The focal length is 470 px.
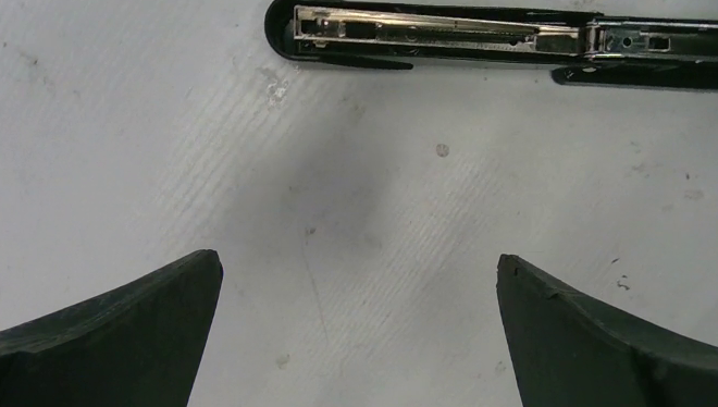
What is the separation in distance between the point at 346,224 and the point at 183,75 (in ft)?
0.341

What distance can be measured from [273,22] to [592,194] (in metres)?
0.184

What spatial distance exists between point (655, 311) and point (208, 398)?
25.4 centimetres

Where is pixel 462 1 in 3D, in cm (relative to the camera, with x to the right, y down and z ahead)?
(5.0, -9.7, 22.5)

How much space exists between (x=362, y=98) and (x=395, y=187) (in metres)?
0.047

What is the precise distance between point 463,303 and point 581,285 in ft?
0.221

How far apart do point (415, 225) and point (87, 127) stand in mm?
163

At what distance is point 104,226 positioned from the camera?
229 mm

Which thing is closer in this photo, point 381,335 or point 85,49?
point 85,49

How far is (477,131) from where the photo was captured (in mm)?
236

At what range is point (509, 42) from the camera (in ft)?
0.692

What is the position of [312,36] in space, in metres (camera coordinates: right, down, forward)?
(-0.020, -0.073, 0.207)

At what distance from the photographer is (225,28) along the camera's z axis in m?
0.218

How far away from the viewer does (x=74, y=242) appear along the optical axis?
22.9cm

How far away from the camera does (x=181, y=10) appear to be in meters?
0.215

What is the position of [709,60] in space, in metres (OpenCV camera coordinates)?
(0.163, -0.067, 0.212)

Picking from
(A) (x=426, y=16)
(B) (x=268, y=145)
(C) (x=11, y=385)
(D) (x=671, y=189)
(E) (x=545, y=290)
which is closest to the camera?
(C) (x=11, y=385)

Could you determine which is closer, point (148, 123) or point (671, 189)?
point (148, 123)

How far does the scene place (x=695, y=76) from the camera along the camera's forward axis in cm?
22.4

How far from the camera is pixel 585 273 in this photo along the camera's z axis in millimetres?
255

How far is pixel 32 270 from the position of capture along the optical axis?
22.9 centimetres

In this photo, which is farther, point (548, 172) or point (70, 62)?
point (548, 172)

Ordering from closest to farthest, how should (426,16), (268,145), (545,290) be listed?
(545,290) → (426,16) → (268,145)
